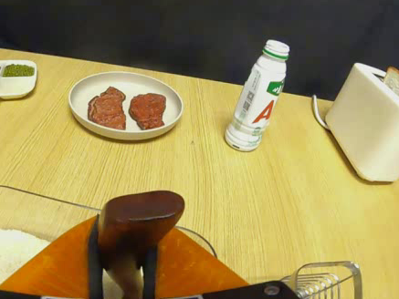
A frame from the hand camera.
depth to the small bottle seen at (257,94):
42 centimetres
depth at the wooden table seen at (299,194):
43 centimetres
camera-to-point (195,132) distance:
50 centimetres
estimated depth of point (225,16):
62 centimetres
distance from camera to point (204,30):
64 centimetres
depth at point (37,43):
65 centimetres
point (303,4) depth value:
59 centimetres
camera-to-point (317,43) distance:
67 centimetres
